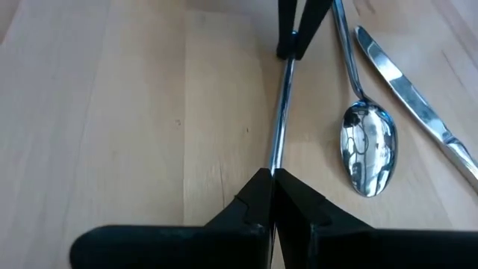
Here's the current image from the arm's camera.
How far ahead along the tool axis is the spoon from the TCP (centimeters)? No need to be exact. 2
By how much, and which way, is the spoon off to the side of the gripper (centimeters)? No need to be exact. 6 right
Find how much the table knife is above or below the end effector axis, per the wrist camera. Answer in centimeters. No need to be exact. 2 up
